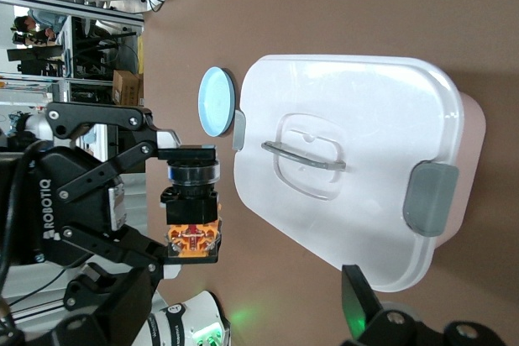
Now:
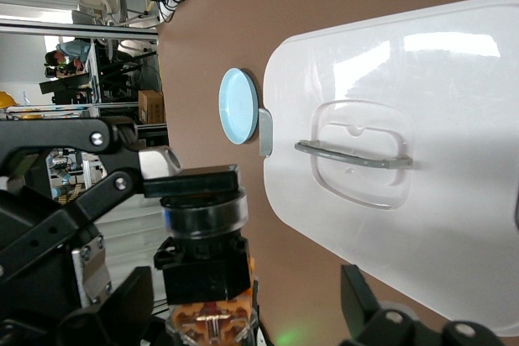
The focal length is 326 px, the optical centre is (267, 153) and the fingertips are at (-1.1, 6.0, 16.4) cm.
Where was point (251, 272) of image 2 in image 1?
[218, 212]
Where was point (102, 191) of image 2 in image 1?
[133, 152]
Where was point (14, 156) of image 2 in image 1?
[79, 127]
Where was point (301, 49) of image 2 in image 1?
[275, 67]
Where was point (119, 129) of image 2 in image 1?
[146, 116]
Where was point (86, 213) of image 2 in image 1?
[122, 165]
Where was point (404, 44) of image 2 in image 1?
[348, 79]
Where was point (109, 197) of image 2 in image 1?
[137, 157]
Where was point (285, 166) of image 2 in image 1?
[252, 160]
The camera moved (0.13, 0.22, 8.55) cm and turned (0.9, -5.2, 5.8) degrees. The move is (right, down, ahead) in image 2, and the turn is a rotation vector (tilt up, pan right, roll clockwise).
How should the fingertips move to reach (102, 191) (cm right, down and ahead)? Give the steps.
Match in image 1: (133, 152)
Lens distortion: small
Without the rotation = (133, 152) rotated by (-0.9, 5.2, -5.8) degrees = (167, 169)
Shift in x = 167 - 102 = 65 px
Pixels from centre = 167 - 267 = -100 px
Depth = (focal length * move right - pixels from centre * move ahead) / shift = (326 * 0.13 - (-100) * 8.55) / 65 = (42.38 - (-855)) / 65 = 897.38 / 65 = 13.8 cm
Right of the camera = (x - centre x) * depth / focal length = (102 - 267) * 13.8 / 326 = -7.0 cm
Down from the camera = (y - centre y) * depth / focal length = (191 - 153) * 13.8 / 326 = 1.6 cm
Offset = (right, down, depth) - fingertips = (-7.0, 1.6, 13.8) - (-1.1, 6.0, 16.4) = (-5.9, -4.4, -2.6) cm
Would the fingertips close on that exact spot? no
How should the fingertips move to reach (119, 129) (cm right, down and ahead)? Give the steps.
Match in image 1: (146, 116)
Lens distortion: small
Without the rotation = (146, 116) rotated by (-0.9, 5.2, -5.8) degrees = (176, 133)
Shift in x = 176 - 119 = 57 px
Pixels from centre = 176 - 267 = -91 px
Depth = (focal length * move right - pixels from centre * move ahead) / shift = (326 * 0.13 - (-91) * 8.55) / 57 = (42.38 - (-778.05)) / 57 = 820.43 / 57 = 14.4 cm
Right of the camera = (x - centre x) * depth / focal length = (119 - 267) * 14.4 / 326 = -6.5 cm
Down from the camera = (y - centre y) * depth / focal length = (129 - 153) * 14.4 / 326 = -1.1 cm
Offset = (right, down, depth) - fingertips = (-6.5, -1.1, 14.4) - (-1.1, 6.0, 16.4) = (-5.4, -7.1, -2.0) cm
Would the fingertips close on that exact spot? no
